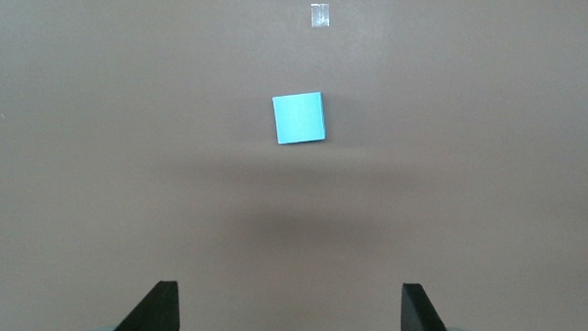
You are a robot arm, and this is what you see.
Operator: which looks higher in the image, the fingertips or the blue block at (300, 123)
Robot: the blue block at (300, 123)
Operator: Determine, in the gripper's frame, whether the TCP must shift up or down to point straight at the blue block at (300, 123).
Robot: up
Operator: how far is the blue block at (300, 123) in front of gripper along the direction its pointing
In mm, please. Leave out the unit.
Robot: 351
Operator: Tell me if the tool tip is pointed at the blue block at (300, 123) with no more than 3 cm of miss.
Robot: no
